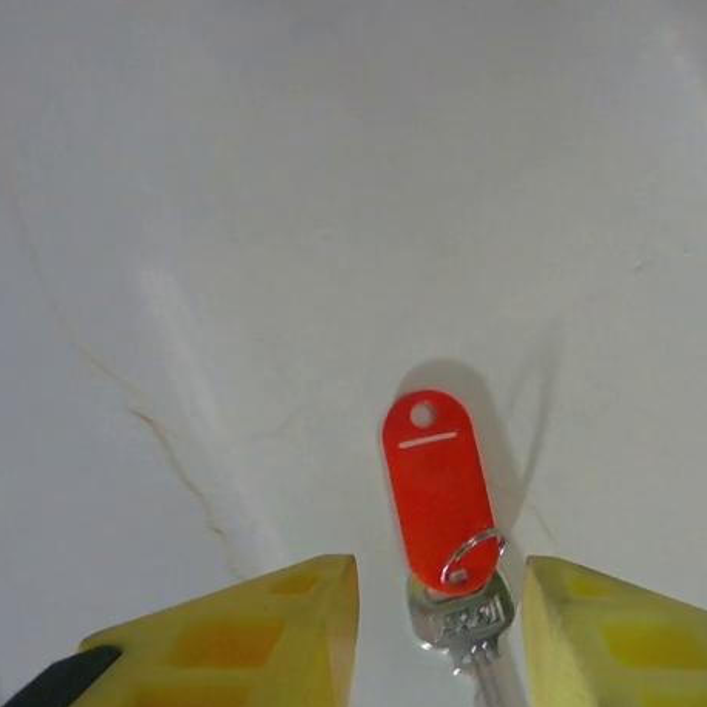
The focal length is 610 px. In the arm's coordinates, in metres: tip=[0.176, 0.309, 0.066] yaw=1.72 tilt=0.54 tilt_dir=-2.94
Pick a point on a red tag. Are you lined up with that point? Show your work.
Red tag: pixel (437, 482)
Spot straight below the gripper: (448, 523)
Gap right in the picture ≈ -0.003 m
Gap up in the picture ≈ 0.009 m
Picture right, in the arm's axes = (cos(yaw), sin(yaw)) = (cos(1.72), sin(1.72)) = (-0.149, 0.989)
Picture up, in the arm's axes = (-sin(yaw), cos(yaw)) = (-0.989, -0.149)
Move = gap right * picture right + gap up * picture up = -0.003 * (-0.149, 0.989) + 0.009 * (-0.989, -0.149) = (-0.008, -0.004) m
Target = tip + move = (0.176, 0.309) + (-0.008, -0.004) = (0.168, 0.305) m
Length of the move = sqrt((-0.008)^2 + (-0.004)^2) = 0.009 m
Lined up (within 0.02 m)? 0.009 < 0.02, so yes
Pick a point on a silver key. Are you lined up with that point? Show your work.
Silver key: pixel (468, 622)
Spot straight below the gripper: (448, 523)
Gap right in the picture ≈ 0.005 m
Gap up in the picture ≈ -0.024 m
Picture right, in the arm's axes = (cos(yaw), sin(yaw)) = (cos(1.72), sin(1.72)) = (-0.149, 0.989)
Picture up, in the arm's axes = (-sin(yaw), cos(yaw)) = (-0.989, -0.149)
Move = gap right * picture right + gap up * picture up = 0.005 * (-0.149, 0.989) + (-0.024) * (-0.989, -0.149) = (0.023, 0.009) m
Target = tip + move = (0.176, 0.309) + (0.023, 0.009) = (0.199, 0.318) m
Length of the move = sqrt(0.023^2 + 0.009^2) = 0.025 m
Lined up (within 0.02 m)? 0.025 >= 0.02, so no
